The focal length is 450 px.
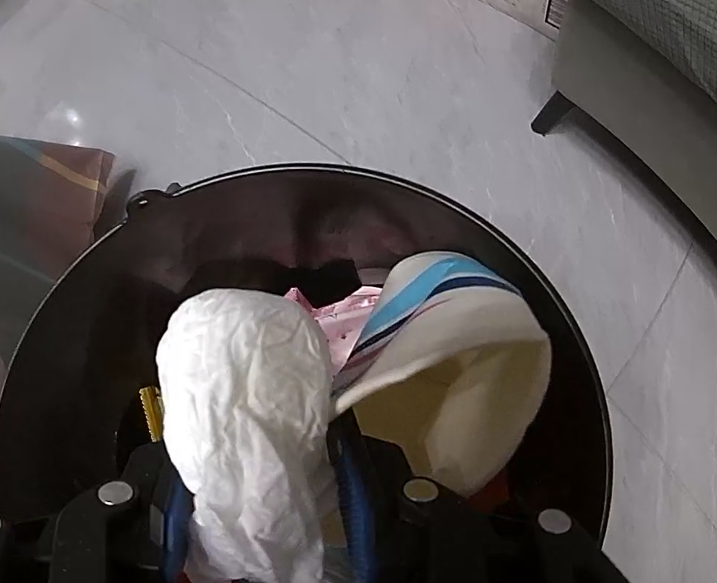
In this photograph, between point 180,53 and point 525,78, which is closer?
point 525,78

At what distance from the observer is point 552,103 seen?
566 mm

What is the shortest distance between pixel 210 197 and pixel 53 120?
0.878 meters

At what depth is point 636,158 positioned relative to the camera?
1.938ft

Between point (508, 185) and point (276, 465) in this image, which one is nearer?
point (276, 465)

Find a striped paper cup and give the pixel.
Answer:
(461,345)

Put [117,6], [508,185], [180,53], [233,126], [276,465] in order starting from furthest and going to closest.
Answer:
[117,6] → [180,53] → [233,126] → [508,185] → [276,465]

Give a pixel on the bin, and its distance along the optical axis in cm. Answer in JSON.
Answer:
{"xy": [583, 374], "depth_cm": 12.4}

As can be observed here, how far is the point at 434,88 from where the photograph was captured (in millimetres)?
651

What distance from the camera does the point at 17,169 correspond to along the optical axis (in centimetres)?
42.4

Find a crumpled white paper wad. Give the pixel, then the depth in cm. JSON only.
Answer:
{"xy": [249, 396], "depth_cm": 9.8}

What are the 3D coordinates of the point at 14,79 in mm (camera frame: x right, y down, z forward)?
(-854, -563, 816)

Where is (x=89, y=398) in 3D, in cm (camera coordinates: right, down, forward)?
(-12.4, 5.1, 18.1)

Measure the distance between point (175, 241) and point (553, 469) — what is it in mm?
161

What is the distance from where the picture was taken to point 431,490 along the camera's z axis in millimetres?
81

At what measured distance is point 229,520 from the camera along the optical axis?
0.081 metres

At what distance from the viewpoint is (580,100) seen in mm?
494

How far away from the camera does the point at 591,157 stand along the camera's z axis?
59.7 centimetres

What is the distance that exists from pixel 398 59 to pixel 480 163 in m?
0.231

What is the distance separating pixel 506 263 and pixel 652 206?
60.3 cm
